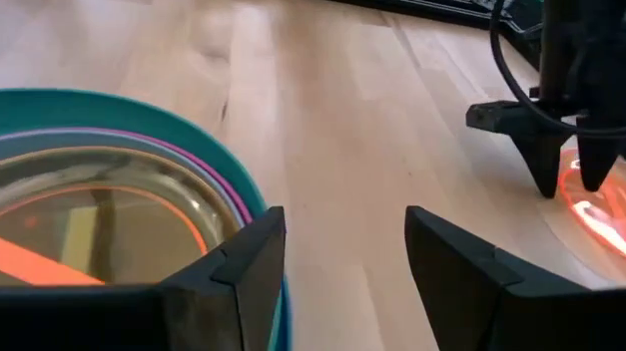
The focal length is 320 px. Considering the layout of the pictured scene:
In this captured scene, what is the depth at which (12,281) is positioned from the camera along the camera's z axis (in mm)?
139

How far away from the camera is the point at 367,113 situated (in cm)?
33.6

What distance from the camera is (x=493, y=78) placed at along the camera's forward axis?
462 mm

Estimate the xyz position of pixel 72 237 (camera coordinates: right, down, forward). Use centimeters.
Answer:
(-12.1, 3.1, 16.1)

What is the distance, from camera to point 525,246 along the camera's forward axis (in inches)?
10.39

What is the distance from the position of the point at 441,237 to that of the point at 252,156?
0.201 meters

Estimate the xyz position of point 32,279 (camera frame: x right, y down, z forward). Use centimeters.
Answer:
(-12.4, 4.6, 14.2)

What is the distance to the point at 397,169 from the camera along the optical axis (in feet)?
0.955

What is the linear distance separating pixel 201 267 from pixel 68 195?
0.153 m

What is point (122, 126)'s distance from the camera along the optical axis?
205 mm

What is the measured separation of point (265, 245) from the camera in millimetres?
78

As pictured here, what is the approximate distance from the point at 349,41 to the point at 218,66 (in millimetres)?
193

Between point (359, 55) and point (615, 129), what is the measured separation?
270 mm

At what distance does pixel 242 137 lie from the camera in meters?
0.272

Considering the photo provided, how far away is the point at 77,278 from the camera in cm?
14.7

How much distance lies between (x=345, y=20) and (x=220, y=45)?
0.687 ft

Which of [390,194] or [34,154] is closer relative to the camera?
[34,154]

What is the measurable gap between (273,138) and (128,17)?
0.770 ft

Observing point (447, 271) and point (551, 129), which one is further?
point (551, 129)

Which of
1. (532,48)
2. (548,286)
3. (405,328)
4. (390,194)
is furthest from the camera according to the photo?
(532,48)

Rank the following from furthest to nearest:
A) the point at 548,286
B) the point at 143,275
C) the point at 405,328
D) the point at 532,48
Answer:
the point at 532,48 → the point at 405,328 → the point at 143,275 → the point at 548,286

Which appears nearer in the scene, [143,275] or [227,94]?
[143,275]

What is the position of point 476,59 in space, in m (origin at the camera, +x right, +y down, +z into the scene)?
(0.252, -0.179, 0.493)
